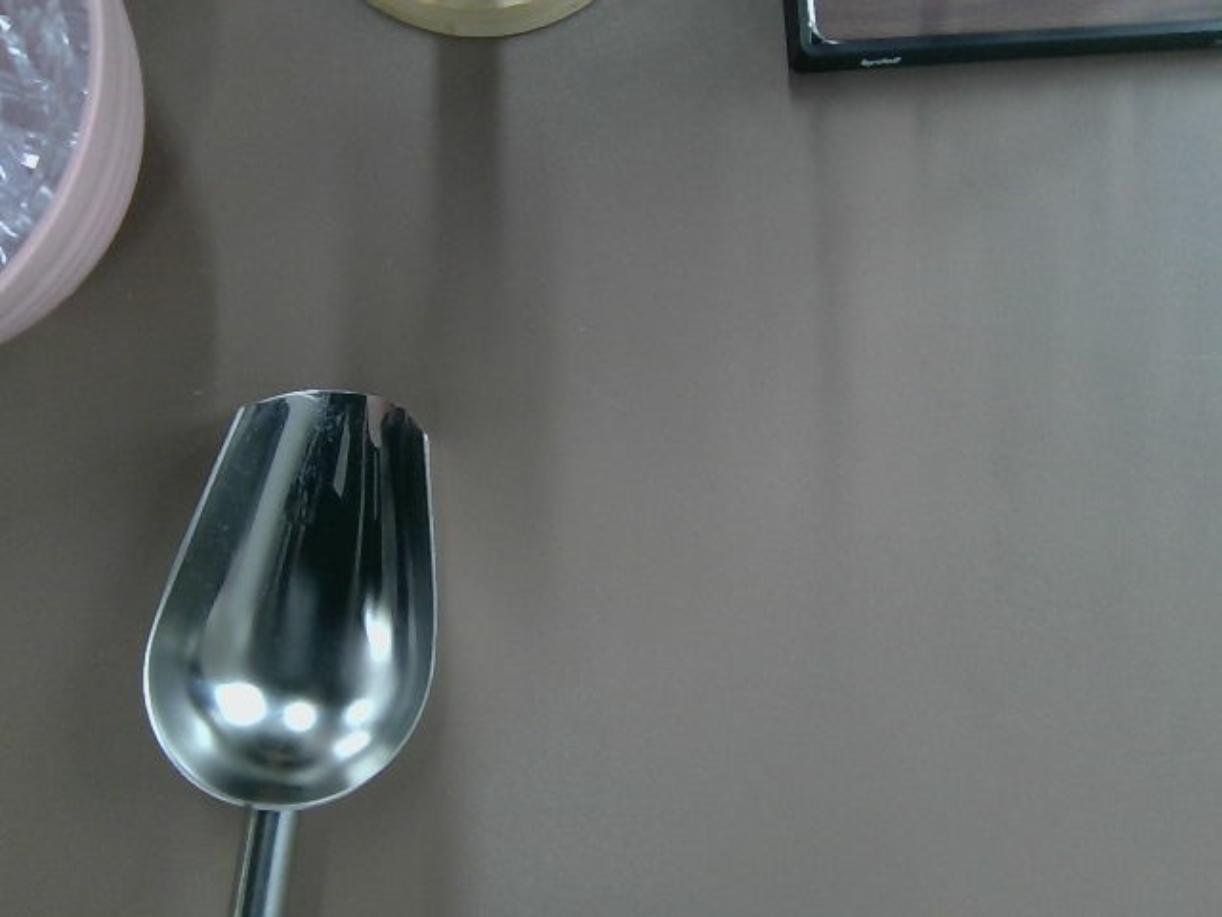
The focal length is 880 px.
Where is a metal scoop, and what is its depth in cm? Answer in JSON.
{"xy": [291, 640], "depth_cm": 30.7}
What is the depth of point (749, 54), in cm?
35.1
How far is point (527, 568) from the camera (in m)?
0.346
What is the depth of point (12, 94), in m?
0.295
